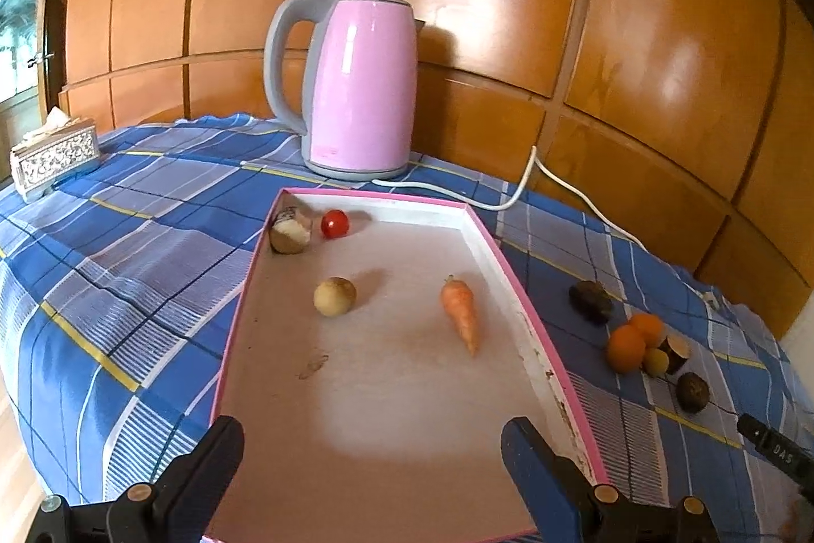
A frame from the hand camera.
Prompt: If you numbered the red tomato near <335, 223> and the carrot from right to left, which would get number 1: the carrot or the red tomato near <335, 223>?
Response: the carrot

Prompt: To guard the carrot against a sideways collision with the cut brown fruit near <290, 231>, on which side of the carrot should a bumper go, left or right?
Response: left

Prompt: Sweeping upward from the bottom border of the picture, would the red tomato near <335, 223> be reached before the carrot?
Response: no

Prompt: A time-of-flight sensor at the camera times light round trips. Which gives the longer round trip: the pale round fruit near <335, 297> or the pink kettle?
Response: the pink kettle

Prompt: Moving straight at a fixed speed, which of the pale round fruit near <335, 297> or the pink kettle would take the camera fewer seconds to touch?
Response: the pale round fruit

